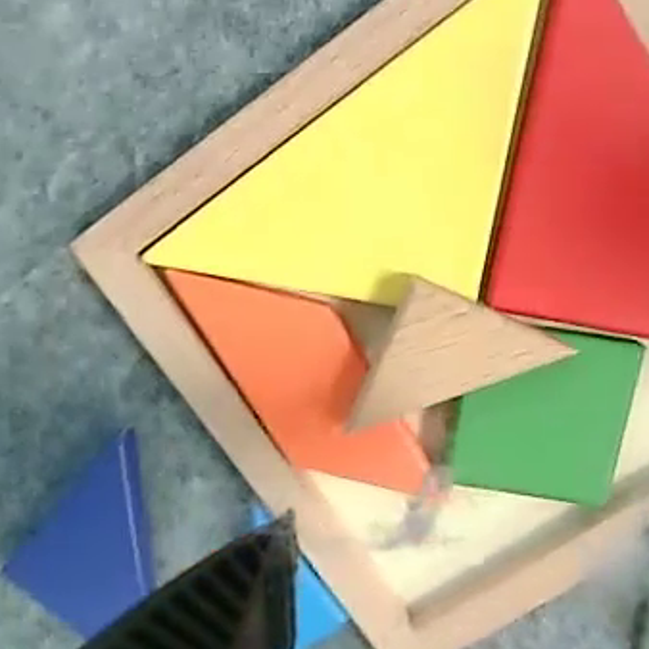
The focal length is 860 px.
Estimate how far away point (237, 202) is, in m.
0.17
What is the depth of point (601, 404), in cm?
17.4
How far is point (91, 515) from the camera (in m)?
0.19
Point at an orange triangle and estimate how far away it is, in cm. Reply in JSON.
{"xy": [283, 361], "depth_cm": 17.9}
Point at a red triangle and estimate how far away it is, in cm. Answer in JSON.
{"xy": [630, 202], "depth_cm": 16.4}
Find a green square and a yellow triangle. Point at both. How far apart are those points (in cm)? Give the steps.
Green square: pixel (552, 417), depth: about 17.6 cm
Yellow triangle: pixel (381, 169), depth: about 16.6 cm
Difference in the image plane: about 5.9 cm
Depth difference = 17.6 - 16.6 = 1.0 cm
Total distance = sqrt(difference in the image plane^2 + depth difference^2) = sqrt(5.9^2 + 1.0^2) = 6.0 cm
